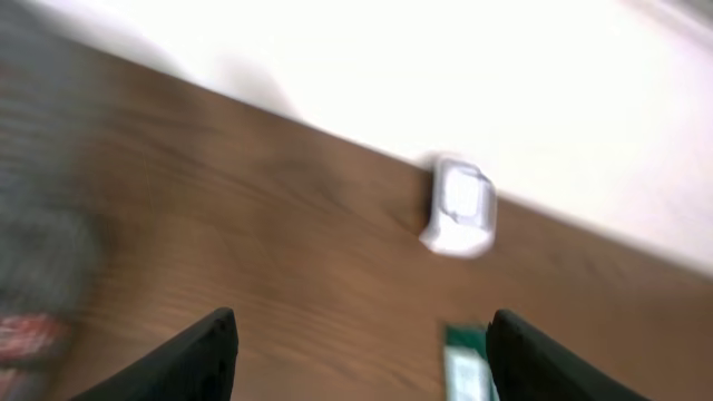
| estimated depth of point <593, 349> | 60.8 cm. |
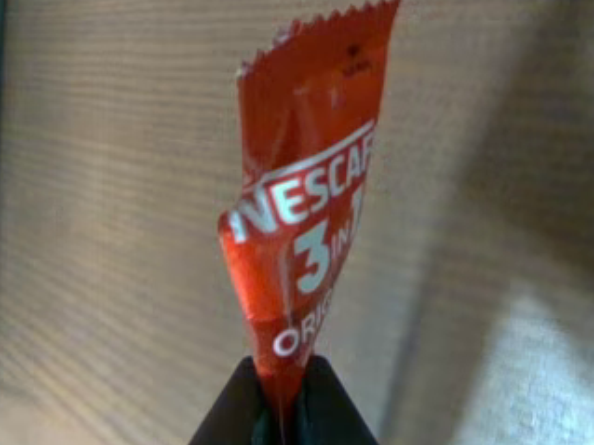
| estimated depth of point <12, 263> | 27.3 cm. |
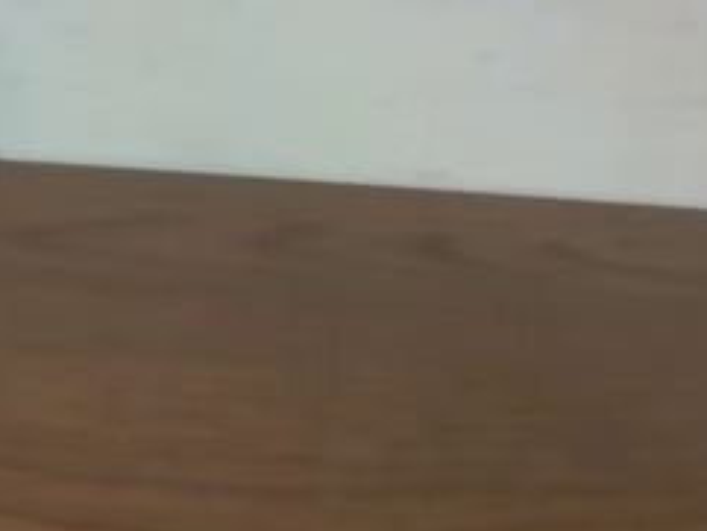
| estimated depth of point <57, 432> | 36.2 cm. |
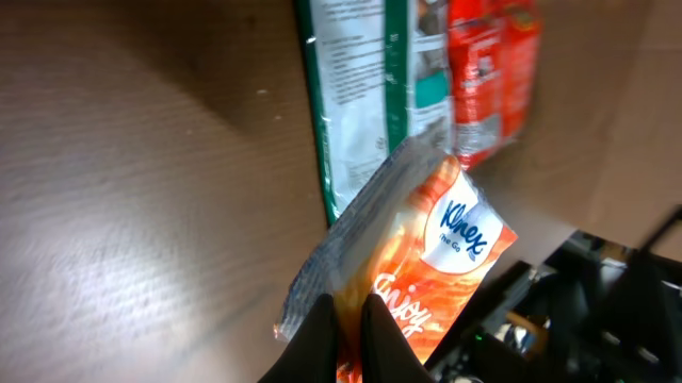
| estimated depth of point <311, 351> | 6.3 cm. |
